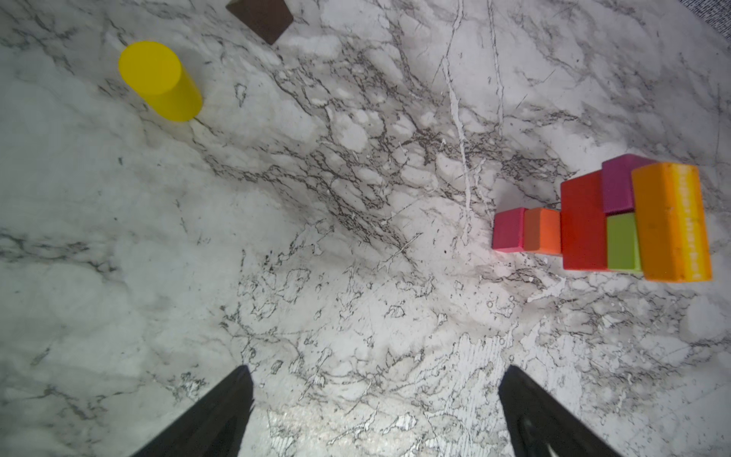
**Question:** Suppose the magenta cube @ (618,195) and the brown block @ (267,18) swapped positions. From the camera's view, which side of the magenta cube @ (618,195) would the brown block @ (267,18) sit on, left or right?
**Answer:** Right.

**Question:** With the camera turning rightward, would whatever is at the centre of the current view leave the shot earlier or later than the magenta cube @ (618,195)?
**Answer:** Earlier.

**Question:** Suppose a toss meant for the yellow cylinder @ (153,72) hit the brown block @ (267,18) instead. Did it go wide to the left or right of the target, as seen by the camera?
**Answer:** Right.

